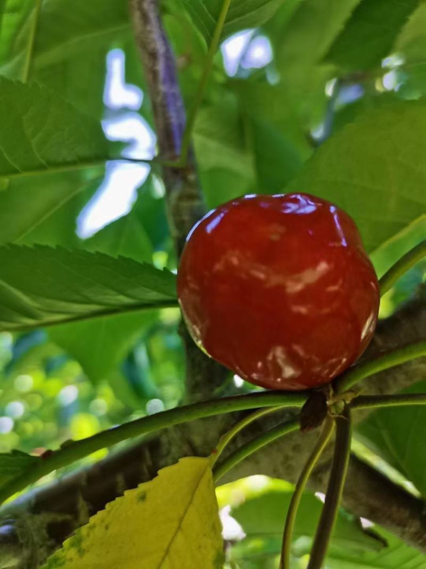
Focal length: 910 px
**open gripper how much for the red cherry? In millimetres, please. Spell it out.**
twenty-three millimetres

